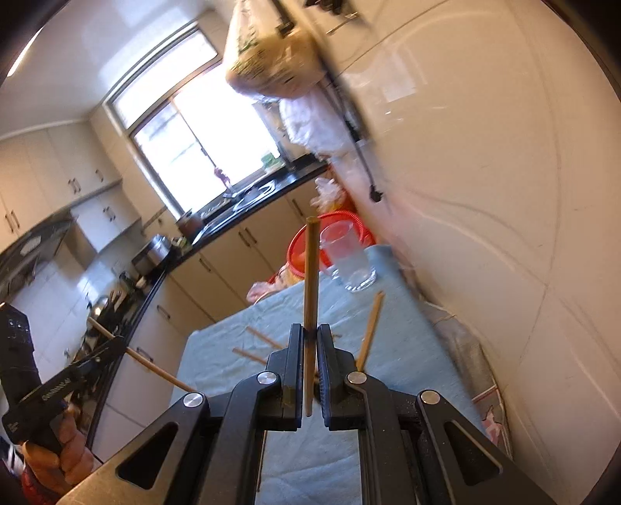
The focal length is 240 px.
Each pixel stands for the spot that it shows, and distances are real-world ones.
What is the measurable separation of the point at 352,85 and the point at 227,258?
147.1cm

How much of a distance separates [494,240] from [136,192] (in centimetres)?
249.9

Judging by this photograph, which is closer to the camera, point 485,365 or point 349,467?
point 349,467

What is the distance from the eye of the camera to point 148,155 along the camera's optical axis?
5.632 feet

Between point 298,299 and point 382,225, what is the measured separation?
492 millimetres

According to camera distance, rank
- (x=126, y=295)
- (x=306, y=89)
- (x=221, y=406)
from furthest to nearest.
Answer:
1. (x=126, y=295)
2. (x=306, y=89)
3. (x=221, y=406)

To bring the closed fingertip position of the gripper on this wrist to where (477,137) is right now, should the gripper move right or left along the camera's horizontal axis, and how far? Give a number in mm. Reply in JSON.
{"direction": "right", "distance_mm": 187}

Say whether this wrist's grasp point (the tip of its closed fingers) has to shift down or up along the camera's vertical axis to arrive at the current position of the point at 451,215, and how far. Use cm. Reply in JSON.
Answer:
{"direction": "up", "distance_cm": 12.7}

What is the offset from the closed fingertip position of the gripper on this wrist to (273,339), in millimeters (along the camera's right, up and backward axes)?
(-80, -136, -439)

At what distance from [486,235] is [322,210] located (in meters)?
1.109

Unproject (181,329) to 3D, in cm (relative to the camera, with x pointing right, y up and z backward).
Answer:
(-89.7, -43.8, -152.8)

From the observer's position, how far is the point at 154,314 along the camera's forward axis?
133.0 cm

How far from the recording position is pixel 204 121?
1.649 metres

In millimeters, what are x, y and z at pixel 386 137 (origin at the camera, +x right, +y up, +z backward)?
(166, 268, -412)

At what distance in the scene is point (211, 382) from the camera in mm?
545

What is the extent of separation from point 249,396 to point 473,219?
356 mm

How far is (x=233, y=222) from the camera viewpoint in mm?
1523

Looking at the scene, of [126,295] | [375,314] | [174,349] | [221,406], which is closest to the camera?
[221,406]

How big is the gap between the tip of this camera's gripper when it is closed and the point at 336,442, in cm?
30.1

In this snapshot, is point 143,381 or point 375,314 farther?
point 143,381

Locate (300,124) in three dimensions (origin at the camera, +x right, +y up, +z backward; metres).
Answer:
(-0.013, 0.418, -0.599)

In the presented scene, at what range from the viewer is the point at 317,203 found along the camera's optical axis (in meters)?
1.333

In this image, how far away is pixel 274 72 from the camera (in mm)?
378

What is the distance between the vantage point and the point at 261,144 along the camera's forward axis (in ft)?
5.978

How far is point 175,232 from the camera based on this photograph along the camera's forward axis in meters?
2.009

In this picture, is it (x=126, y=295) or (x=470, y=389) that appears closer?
(x=470, y=389)

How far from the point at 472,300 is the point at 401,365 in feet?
0.677
